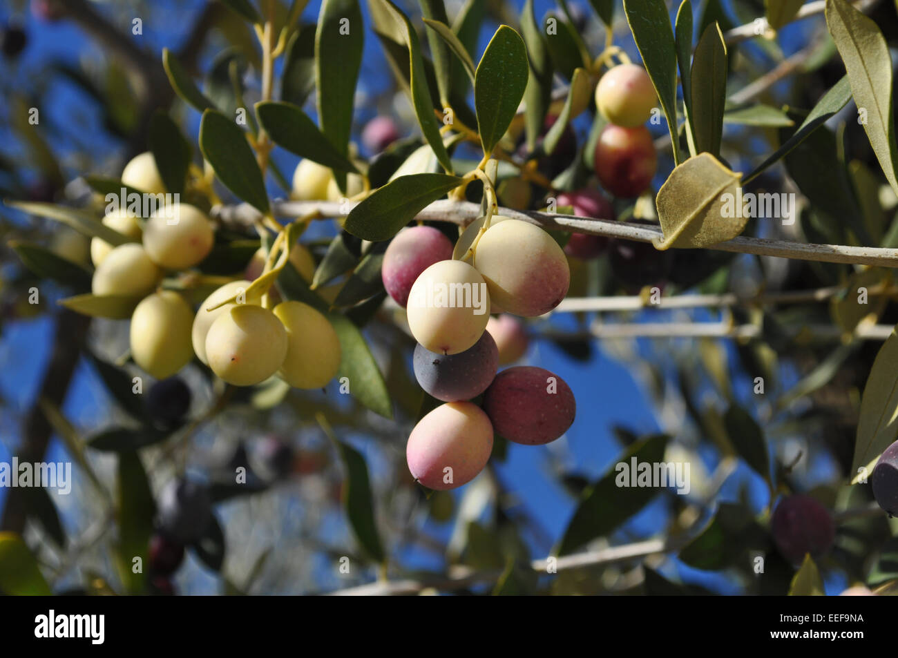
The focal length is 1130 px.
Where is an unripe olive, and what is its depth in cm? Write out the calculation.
Pixel: (448, 307)
Edges: (440, 353), (456, 260)
Apparent size = sqrt((456 - 440)**2 + (353 - 260)**2) = 94 px
Actual size ~ 1.9 cm
Distance = focal length * actual size / apparent size = 1130 * 1.9 / 94 = 22.8 cm
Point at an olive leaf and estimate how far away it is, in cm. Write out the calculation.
Pixel: (499, 85)
Edges: (487, 155), (510, 27)
Apparent size = sqrt((510 - 487)**2 + (155 - 27)**2) = 130 px
Actual size ~ 2.9 cm
Distance = focal length * actual size / apparent size = 1130 * 2.9 / 130 = 25.2 cm
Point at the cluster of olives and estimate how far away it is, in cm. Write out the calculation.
Pixel: (476, 342)
Edges: (476, 221), (476, 474)
Apparent size = 474 - 221 = 253 px
Actual size ~ 5.6 cm
Distance = focal length * actual size / apparent size = 1130 * 5.6 / 253 = 25.0 cm
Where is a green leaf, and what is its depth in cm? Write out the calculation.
Pixel: (349, 347)
Edges: (287, 265), (391, 418)
Apparent size = sqrt((391 - 287)**2 + (418 - 265)**2) = 185 px
Actual size ~ 4.8 cm
Distance = focal length * actual size / apparent size = 1130 * 4.8 / 185 = 29.3 cm
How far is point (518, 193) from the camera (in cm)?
33.6
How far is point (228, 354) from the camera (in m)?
0.26
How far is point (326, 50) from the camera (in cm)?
29.6
